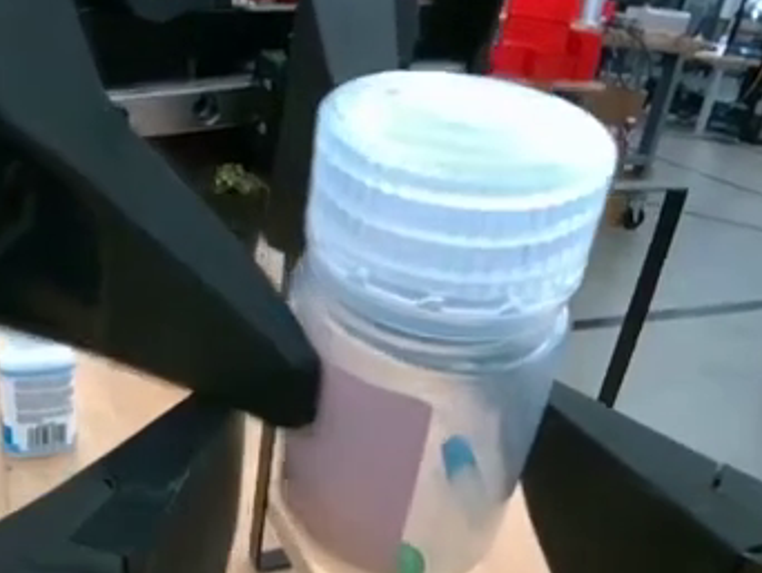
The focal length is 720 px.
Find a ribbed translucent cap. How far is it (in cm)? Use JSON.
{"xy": [464, 161], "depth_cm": 7.2}
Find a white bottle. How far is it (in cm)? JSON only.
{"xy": [32, 360], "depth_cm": 35.6}
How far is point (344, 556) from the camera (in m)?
0.09
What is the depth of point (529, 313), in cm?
7.7
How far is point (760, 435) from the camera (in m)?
2.10
